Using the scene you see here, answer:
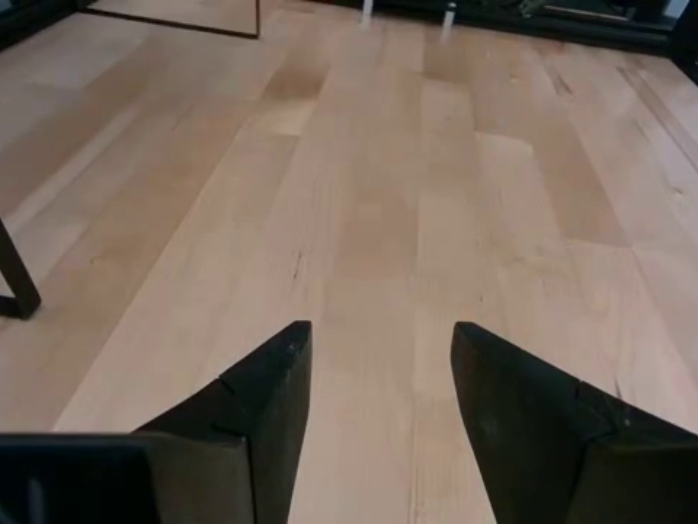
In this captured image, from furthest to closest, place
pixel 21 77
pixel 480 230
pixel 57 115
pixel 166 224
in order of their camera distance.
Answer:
1. pixel 21 77
2. pixel 57 115
3. pixel 480 230
4. pixel 166 224

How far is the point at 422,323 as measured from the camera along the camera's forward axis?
24.1 cm

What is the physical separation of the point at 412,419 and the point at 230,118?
0.275 metres

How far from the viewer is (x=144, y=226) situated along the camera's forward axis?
26.8cm

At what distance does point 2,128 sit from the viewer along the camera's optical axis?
321mm

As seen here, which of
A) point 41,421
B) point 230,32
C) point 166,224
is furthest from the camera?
point 230,32

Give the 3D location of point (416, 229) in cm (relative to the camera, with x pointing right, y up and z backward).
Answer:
(4.2, 2.0, -29.7)

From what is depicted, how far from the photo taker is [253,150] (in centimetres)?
34.0

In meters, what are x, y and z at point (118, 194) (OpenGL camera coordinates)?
(-0.142, 0.042, -0.286)

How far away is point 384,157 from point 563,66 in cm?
33.6

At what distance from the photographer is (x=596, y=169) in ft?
1.253

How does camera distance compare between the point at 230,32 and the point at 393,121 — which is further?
the point at 230,32

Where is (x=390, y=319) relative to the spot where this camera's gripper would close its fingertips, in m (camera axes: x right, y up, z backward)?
(0.013, -0.009, -0.131)

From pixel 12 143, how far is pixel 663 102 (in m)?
0.605

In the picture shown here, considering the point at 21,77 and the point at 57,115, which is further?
the point at 21,77

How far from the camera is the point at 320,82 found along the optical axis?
43.8cm

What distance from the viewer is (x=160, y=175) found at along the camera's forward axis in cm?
30.5

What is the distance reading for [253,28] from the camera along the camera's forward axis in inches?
20.68

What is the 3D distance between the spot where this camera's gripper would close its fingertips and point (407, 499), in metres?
0.095

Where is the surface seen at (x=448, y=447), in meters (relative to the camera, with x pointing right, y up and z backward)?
(0.041, -0.076, -0.193)

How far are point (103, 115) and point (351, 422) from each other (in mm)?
301

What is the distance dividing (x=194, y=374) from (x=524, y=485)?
161mm

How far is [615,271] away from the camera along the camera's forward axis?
29.1cm

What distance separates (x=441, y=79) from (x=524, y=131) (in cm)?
11.3

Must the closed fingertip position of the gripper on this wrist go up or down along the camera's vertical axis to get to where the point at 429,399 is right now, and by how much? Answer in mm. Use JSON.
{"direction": "down", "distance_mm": 41}

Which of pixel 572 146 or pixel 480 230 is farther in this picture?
pixel 572 146

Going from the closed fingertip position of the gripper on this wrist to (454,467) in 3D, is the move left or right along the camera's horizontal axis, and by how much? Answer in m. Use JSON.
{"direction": "right", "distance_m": 0.034}
